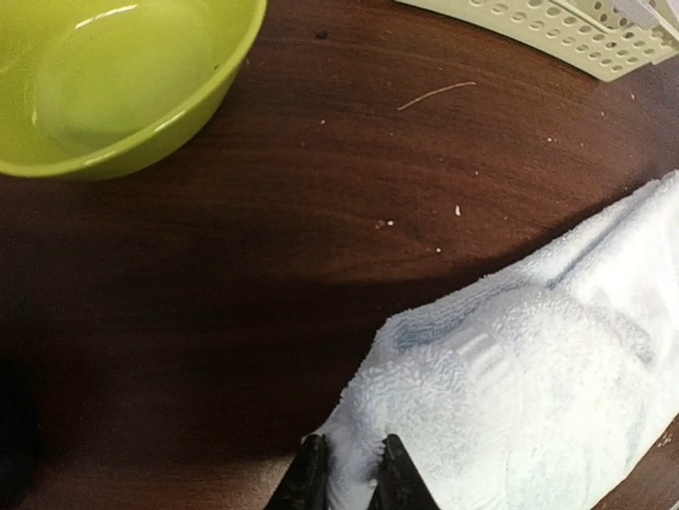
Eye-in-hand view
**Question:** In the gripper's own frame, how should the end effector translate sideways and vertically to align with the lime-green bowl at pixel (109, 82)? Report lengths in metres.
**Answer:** The sideways and vertical offset from the gripper's axis to the lime-green bowl at pixel (109, 82) is 0.103 m left and 0.110 m up.

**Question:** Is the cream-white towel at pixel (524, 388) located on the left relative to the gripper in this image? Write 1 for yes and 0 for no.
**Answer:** 0

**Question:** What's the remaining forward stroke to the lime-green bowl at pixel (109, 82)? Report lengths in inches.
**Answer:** Along the gripper's pointing direction, the lime-green bowl at pixel (109, 82) lies ahead of the fingertips by 2.8 in.

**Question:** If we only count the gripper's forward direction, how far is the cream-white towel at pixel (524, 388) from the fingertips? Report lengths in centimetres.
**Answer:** Only counting the approach direction, the cream-white towel at pixel (524, 388) is forward of the fingertip plane by 2.5 cm.

